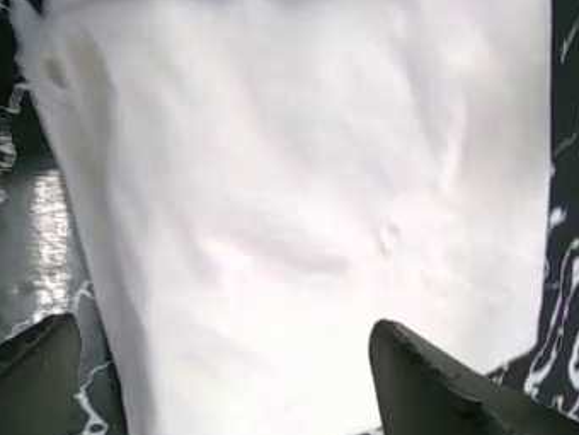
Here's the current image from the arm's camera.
sideways move needed to align with the white cloth located at 295,121? Report lengths in mm. Just the number. Use signs: + is right.
+25
Report the distance the white cloth located at 295,121 lies ahead of the fingertips along the gripper's heading. Report lengths in mm. Just the number.
115
